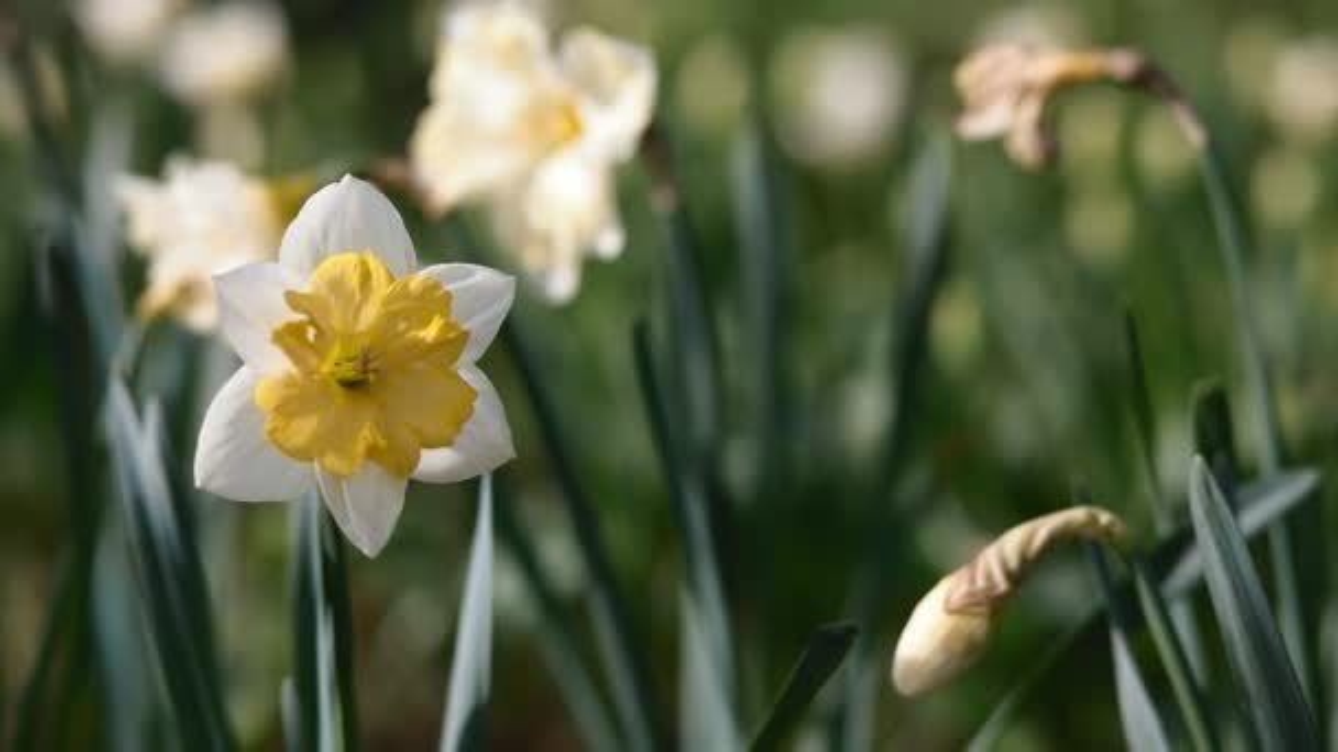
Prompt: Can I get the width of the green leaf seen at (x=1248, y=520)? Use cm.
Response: 1.2 cm

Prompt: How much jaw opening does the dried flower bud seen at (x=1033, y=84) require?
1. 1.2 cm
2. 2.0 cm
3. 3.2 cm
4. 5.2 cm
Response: 3. 3.2 cm

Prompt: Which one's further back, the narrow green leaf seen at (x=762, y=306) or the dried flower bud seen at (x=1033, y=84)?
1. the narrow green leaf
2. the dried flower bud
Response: 1. the narrow green leaf

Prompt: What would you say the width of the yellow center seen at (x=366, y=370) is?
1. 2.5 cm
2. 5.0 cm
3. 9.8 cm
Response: 2. 5.0 cm

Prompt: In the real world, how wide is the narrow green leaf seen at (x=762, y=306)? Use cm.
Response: 1.3 cm

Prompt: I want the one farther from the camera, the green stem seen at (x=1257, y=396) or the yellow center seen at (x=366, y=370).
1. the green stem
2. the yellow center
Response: 1. the green stem

